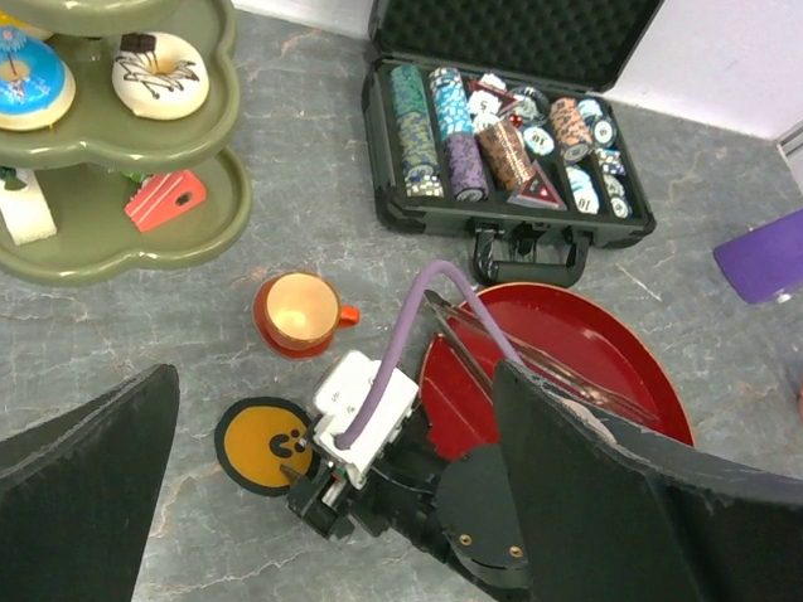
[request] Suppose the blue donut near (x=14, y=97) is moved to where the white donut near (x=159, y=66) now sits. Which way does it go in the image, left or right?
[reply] Right.
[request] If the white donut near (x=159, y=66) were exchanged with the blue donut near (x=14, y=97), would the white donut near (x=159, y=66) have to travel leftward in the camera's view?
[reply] Yes.
